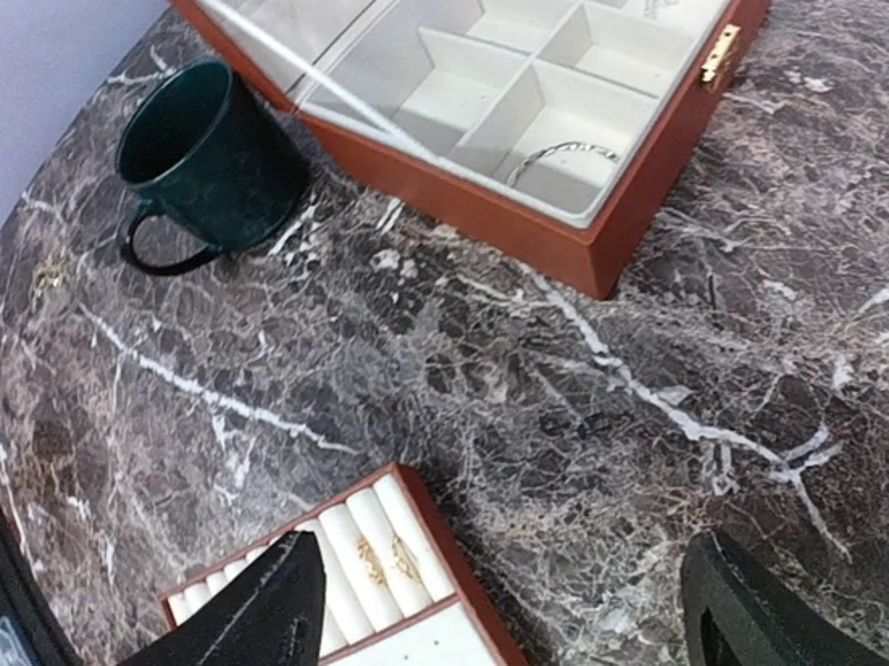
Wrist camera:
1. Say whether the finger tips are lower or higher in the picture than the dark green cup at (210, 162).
lower
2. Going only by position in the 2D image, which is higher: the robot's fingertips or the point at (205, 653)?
the robot's fingertips
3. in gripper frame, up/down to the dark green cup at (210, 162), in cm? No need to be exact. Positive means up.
4
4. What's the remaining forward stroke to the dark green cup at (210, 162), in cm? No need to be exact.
18
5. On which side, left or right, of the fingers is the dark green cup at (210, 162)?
left
